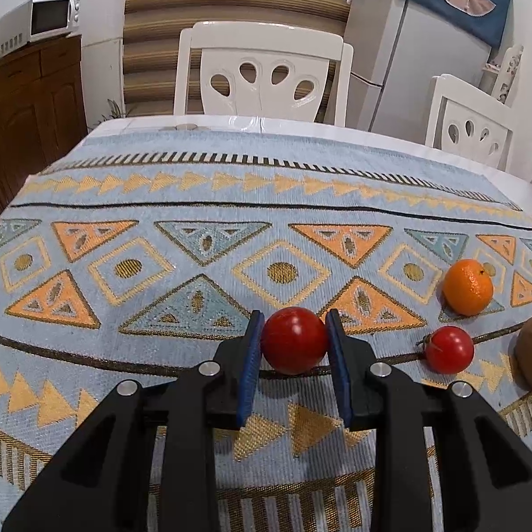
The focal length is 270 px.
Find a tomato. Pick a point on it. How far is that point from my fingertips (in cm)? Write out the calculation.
Where the fingertips would meet: at (292, 322), depth ≈ 13.1 cm
Tomato: at (294, 338), depth ≈ 10.5 cm
Forward = object depth - fingertip depth = 10.5 - 13.1 = -2.6 cm
Right of the fingertips ≈ 0.1 cm
Down from the fingertips ≈ 0.0 cm
Straight-line distance = √(forward² + right² + down²) = √((-2.6)² + 0.1² + 0.0²) = 2.6 cm
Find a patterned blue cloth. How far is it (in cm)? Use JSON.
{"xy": [141, 252], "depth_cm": 16.2}
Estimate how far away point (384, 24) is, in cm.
71.7
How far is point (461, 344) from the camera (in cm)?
12.8
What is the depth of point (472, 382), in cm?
13.4
